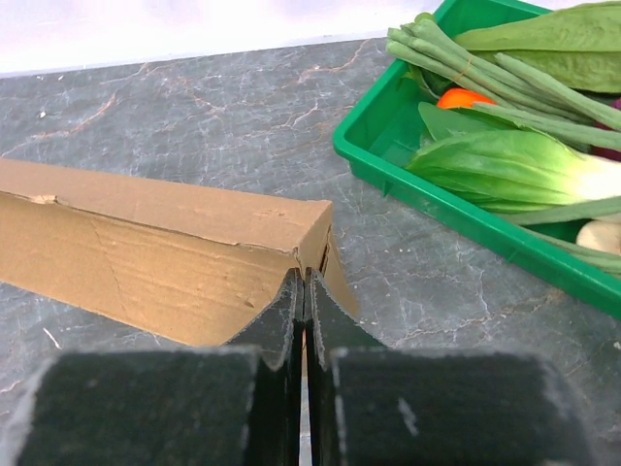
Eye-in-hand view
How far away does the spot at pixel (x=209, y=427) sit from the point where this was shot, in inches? 1.2 inches
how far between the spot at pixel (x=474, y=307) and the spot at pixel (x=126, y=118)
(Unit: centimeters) 46.3 centimeters
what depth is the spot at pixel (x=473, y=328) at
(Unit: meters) 0.320 meters
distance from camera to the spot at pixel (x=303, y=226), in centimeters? 14.8 centimeters
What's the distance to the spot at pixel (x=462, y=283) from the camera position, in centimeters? 33.7 centimeters
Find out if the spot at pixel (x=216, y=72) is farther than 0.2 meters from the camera yes
